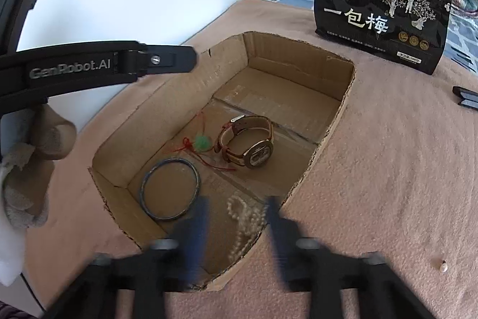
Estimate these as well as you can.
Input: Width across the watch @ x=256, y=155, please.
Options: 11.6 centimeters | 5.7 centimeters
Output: 5.7 centimeters
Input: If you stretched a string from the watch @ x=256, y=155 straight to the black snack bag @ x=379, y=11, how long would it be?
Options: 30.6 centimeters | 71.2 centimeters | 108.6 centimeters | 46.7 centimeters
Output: 30.6 centimeters
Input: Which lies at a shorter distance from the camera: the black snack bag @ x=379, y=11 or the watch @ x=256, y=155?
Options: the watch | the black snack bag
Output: the watch
